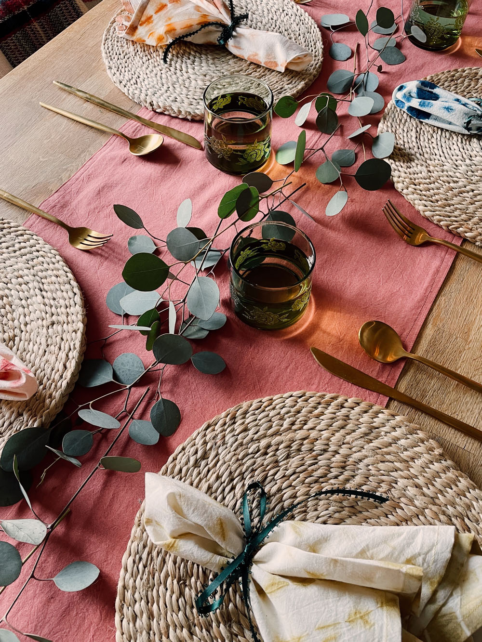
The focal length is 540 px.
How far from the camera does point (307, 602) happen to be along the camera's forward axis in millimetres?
394

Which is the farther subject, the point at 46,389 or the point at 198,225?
the point at 198,225

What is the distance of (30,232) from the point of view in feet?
2.26

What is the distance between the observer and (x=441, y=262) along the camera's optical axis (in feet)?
2.26

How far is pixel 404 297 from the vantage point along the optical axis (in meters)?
0.66

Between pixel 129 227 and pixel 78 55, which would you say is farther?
pixel 78 55

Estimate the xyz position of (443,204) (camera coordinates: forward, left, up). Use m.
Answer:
(0.71, -0.27, 0.15)

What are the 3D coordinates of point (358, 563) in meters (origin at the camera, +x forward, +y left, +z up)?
(0.39, -0.09, -0.18)

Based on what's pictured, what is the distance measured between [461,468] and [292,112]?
56 centimetres

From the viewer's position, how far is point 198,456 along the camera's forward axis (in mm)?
512

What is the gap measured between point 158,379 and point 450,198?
1.48ft

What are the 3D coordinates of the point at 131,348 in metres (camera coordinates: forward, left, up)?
(0.62, 0.13, -0.03)

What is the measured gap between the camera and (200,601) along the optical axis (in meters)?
0.42

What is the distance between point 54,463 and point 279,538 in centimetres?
24

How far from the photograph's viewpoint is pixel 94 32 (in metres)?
0.96

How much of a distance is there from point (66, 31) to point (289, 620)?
1000 millimetres

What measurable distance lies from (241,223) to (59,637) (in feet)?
1.68

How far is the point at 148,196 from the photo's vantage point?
76cm

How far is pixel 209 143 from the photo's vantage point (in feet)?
2.47

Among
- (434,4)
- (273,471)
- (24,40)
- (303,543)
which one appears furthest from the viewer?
(24,40)

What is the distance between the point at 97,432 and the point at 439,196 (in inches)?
20.7

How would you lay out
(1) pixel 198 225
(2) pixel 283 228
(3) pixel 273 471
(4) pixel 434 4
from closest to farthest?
(3) pixel 273 471 → (2) pixel 283 228 → (1) pixel 198 225 → (4) pixel 434 4
